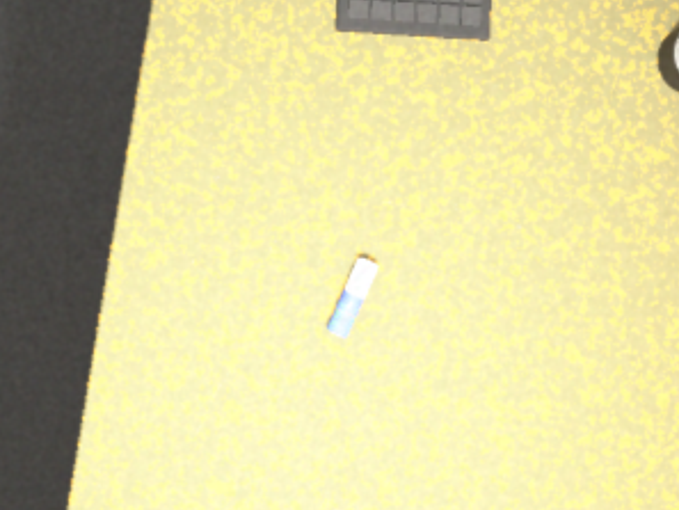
| the battery @ column 353, row 298–the spot at pixel column 339, row 24 distance (inches) | 8.9 |
| distance the spot at pixel column 453, row 355 to the spot at pixel column 243, row 195 (inches) | 8.7 |
| the battery @ column 353, row 298 camera distance (inches) | 40.3 |
